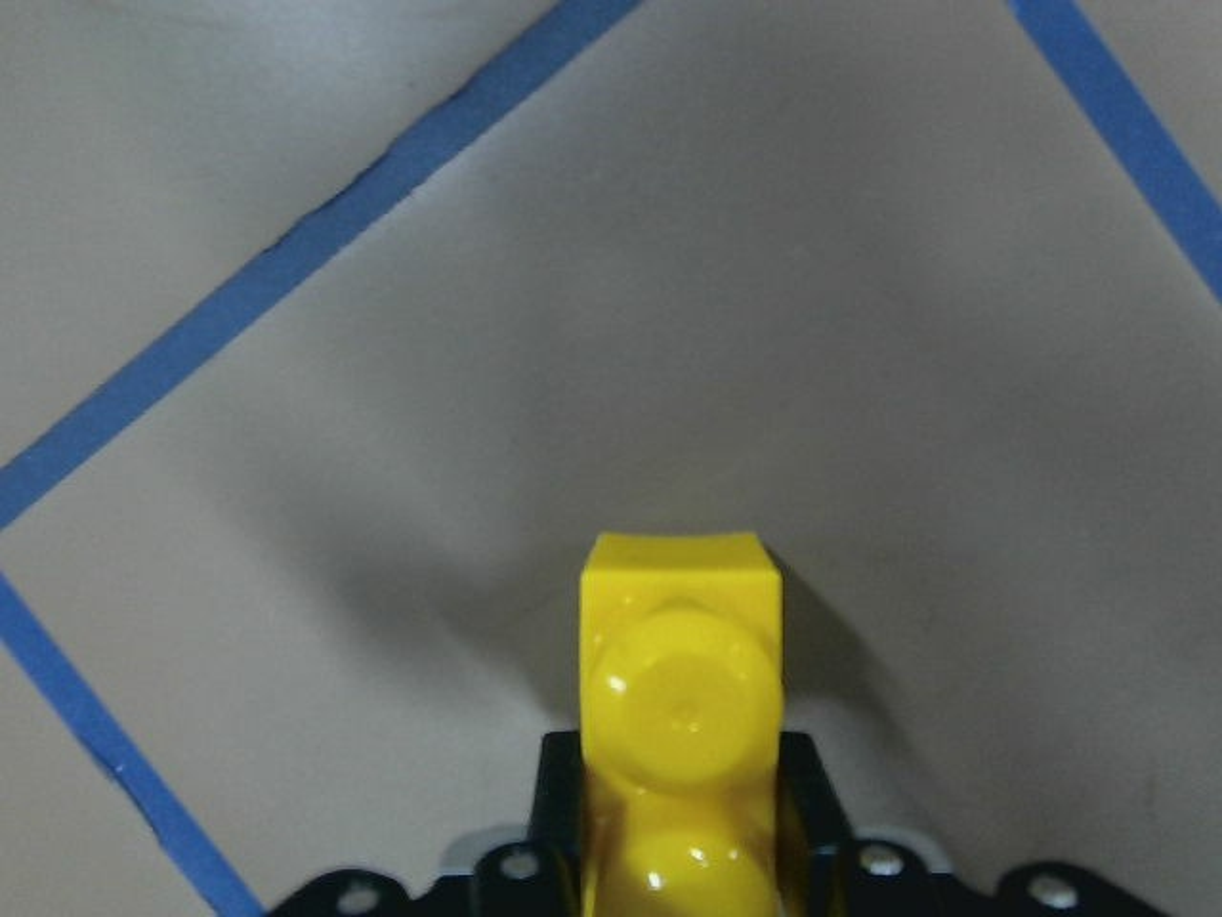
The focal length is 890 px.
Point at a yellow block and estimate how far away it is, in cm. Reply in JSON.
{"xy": [680, 612], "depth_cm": 13.4}
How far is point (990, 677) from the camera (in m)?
0.174
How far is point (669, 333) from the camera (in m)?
0.172
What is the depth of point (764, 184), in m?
0.169
